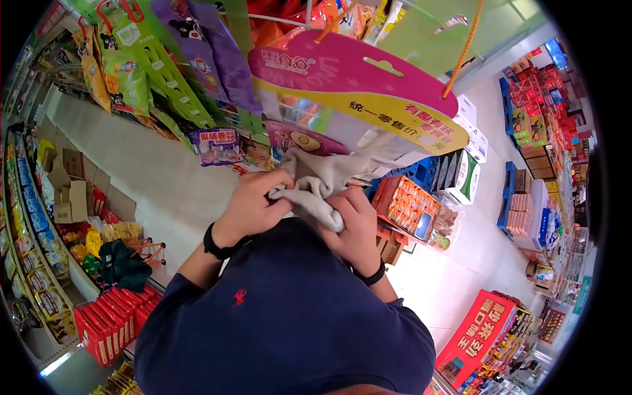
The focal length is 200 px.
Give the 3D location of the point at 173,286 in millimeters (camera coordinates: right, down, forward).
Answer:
(-208, 156, 278)

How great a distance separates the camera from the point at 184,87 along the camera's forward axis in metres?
0.232

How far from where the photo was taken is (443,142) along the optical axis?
15.5cm

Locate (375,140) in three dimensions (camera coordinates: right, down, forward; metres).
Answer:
(0.110, -0.074, 0.249)

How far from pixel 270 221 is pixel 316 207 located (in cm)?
6.8

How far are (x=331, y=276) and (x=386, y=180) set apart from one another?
1.226m

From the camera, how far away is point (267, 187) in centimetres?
27.3

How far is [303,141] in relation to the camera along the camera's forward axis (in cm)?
31.3

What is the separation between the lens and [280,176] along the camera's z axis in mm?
280

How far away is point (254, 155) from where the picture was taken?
568 millimetres

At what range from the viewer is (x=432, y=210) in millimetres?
1044

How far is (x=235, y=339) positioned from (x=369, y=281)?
26.1 cm

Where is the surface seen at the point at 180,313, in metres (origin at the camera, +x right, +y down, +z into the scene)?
(-0.145, 0.150, 0.194)

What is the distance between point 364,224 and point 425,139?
0.484 ft

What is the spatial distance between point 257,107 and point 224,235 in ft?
0.619

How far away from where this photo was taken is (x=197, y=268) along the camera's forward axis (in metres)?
0.320

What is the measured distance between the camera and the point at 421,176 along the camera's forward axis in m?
1.395
